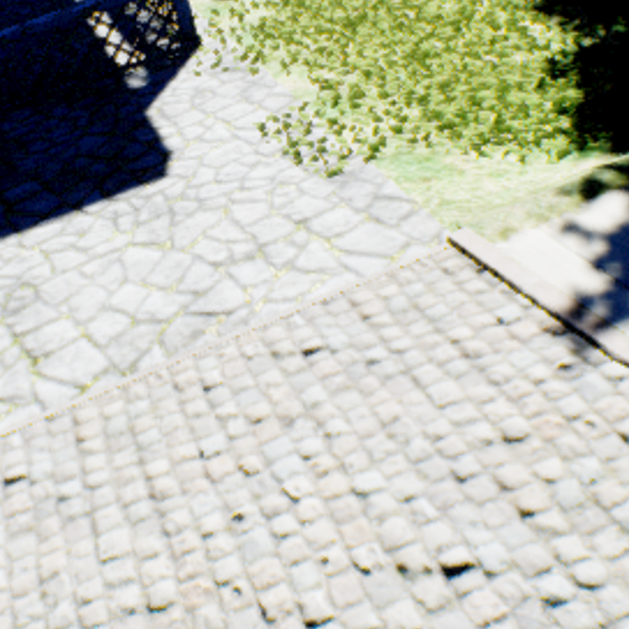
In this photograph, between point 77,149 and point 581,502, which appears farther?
point 77,149

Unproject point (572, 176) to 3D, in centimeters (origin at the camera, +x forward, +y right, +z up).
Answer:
(624, 204, 115)

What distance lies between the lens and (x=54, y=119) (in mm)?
8713

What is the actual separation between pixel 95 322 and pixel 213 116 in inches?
127

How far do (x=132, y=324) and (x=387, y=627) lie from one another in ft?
9.27

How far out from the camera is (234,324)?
18.4 ft

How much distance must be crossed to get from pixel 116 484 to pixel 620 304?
3348 millimetres

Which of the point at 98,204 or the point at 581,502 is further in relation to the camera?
the point at 98,204

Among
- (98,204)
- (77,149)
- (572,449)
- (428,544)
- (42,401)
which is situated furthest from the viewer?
(77,149)

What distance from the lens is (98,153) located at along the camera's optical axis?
7866 mm

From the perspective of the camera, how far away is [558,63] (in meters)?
7.58

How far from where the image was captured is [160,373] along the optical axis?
5374 millimetres

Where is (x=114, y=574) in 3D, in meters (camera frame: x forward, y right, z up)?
(4.31, -1.11, -1.36)

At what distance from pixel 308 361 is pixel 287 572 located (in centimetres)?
144

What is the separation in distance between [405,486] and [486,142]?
353 cm

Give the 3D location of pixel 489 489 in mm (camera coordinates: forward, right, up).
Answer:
(4399, 879, -855)

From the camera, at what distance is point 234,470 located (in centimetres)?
469

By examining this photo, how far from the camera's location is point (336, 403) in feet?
16.2

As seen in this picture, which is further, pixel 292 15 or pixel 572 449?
pixel 292 15

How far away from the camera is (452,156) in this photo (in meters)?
6.77

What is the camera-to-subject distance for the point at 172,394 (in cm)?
521

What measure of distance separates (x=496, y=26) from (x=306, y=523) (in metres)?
6.31

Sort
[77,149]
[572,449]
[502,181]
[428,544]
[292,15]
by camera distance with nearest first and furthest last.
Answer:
[428,544]
[572,449]
[502,181]
[77,149]
[292,15]
